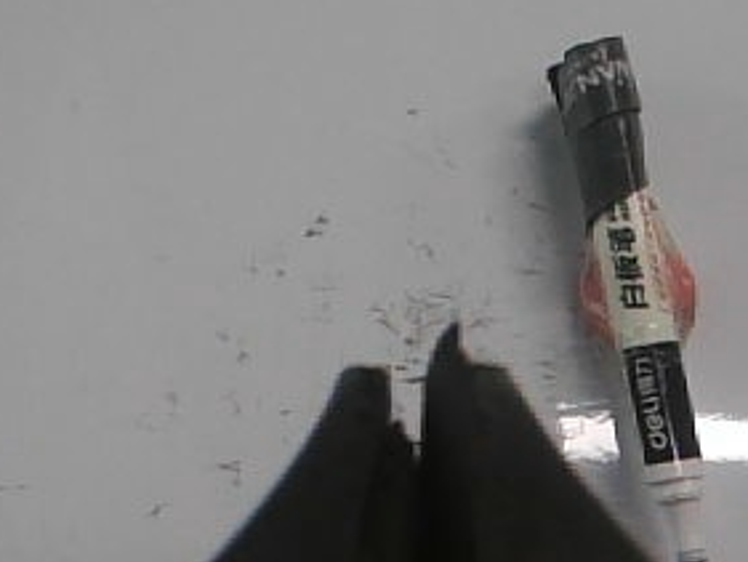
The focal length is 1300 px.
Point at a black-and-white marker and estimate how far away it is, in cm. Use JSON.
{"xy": [640, 318], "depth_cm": 31.7}
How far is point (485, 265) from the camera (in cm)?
34.9
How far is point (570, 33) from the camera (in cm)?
36.4
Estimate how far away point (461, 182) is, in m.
0.35
